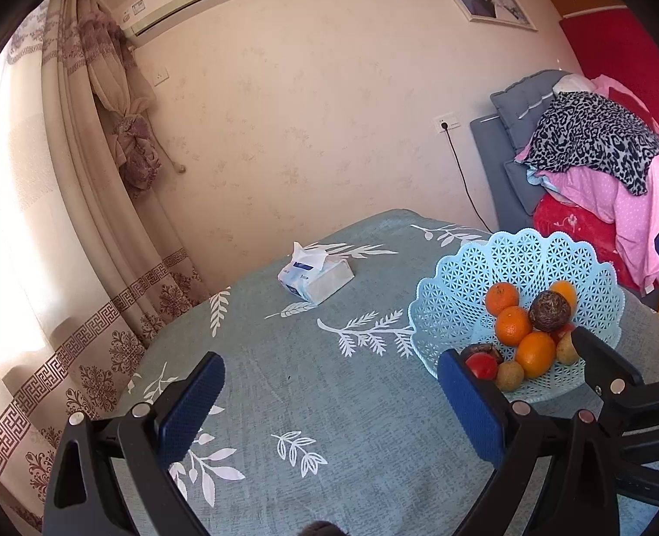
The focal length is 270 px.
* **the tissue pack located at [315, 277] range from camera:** 43.8 cm
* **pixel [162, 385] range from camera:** 39.6 cm
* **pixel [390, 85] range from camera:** 113.5 cm
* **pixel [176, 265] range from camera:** 109.3 cm
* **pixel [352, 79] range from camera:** 109.7 cm
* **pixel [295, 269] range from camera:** 49.9 cm
